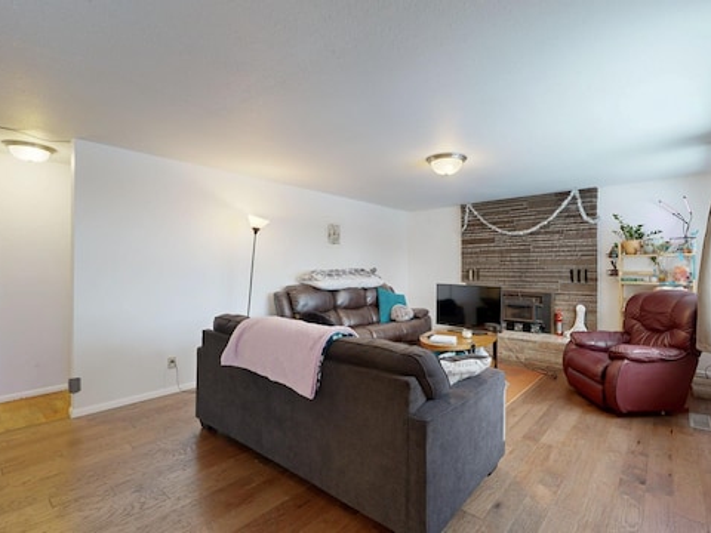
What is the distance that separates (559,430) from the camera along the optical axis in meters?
2.62

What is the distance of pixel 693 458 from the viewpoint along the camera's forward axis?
214 centimetres

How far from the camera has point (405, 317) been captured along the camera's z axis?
495cm

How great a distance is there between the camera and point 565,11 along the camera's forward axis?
1414 mm

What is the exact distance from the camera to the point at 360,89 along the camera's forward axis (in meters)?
2.14

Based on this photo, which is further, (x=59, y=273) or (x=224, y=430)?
(x=59, y=273)

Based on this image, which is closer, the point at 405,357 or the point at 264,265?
the point at 405,357

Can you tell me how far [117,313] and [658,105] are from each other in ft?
14.5

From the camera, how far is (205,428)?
2889 millimetres

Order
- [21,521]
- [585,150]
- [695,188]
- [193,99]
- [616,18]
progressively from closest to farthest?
[616,18], [21,521], [193,99], [585,150], [695,188]

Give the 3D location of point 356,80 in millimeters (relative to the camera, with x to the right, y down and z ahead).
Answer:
(17, -1029, 2047)

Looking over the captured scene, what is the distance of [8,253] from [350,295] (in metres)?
3.39

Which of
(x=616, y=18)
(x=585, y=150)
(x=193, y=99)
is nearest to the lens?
(x=616, y=18)

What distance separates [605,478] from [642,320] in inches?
78.1

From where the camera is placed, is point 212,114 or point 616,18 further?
point 212,114

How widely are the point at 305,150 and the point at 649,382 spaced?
3.42m

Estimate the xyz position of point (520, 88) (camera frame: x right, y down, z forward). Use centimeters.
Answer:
(96, -103, 203)

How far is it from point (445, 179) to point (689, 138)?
220cm

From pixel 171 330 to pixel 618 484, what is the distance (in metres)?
3.76

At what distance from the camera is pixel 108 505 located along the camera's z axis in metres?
2.03

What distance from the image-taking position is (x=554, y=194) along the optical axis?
468 cm

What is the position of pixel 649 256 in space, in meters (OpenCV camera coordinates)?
(3.34, -0.11, 3.84)

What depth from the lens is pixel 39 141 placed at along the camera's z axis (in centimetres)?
335
